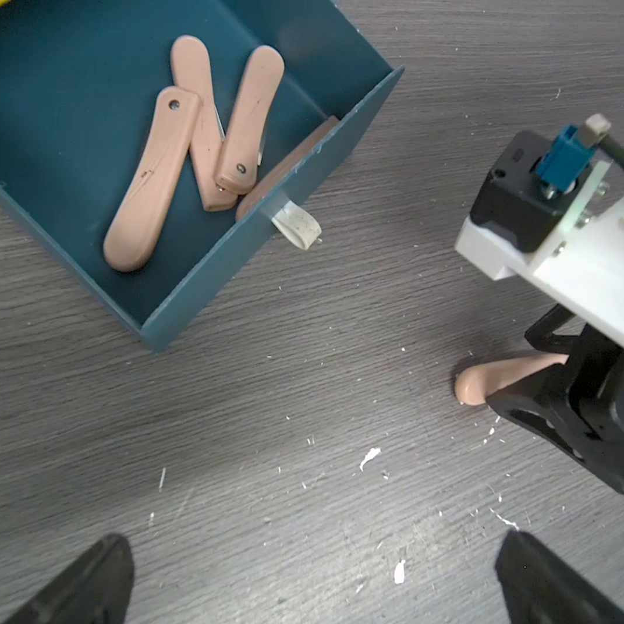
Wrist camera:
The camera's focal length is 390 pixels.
How far in the gripper's pointing direction does the loose knife seen at x=481, y=380 lie beyond the fingertips? Around 0.141m to go.
How far left or right of the fingertips is the loose knife seen at x=481, y=380? Close to 0.107m to the right.
